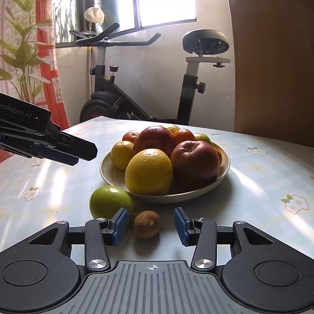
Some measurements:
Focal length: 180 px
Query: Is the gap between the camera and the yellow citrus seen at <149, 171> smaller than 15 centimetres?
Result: No.
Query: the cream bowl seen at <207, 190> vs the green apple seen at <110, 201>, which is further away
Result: cream bowl
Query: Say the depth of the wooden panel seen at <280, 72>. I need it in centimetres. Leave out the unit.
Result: 34.1
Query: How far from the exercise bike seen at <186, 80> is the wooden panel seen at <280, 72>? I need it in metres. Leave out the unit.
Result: 0.501
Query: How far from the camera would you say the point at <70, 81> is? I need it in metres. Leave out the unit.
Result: 1.221
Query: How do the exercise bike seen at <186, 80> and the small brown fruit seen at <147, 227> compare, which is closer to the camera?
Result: small brown fruit
